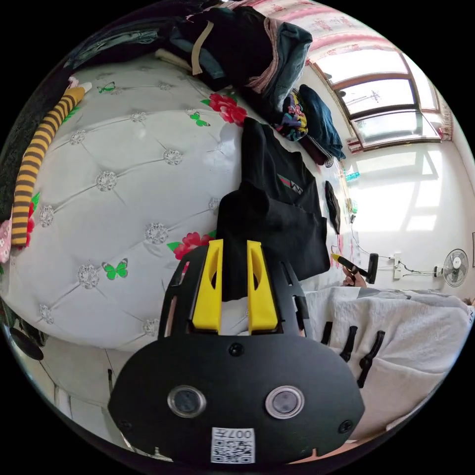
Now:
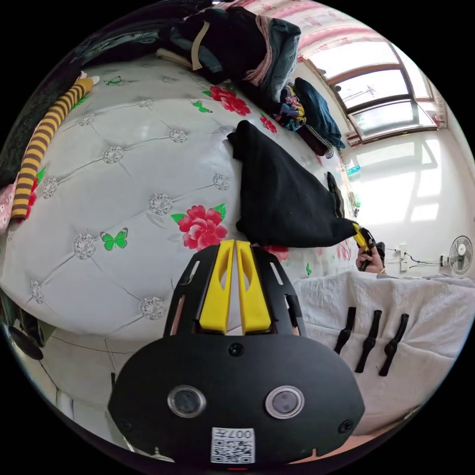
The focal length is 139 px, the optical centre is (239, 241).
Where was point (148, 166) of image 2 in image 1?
[143, 193]
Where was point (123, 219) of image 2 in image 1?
[122, 250]
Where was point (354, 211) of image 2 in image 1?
[350, 217]
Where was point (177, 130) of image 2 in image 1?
[172, 150]
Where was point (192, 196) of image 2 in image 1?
[188, 223]
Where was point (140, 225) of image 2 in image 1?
[138, 256]
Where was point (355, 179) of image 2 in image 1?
[353, 185]
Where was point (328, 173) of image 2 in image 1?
[326, 182]
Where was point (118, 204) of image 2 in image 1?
[117, 234]
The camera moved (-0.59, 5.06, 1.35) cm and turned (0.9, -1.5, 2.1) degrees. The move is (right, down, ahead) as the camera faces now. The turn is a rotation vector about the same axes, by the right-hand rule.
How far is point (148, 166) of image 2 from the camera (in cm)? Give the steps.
Match in image 1: (143, 193)
Lens distortion: too large to triangulate
Estimated depth ~ 17.0 cm
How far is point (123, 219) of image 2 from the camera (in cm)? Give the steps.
Match in image 1: (122, 250)
Lens distortion: too large to triangulate
Estimated depth ~ 14.7 cm
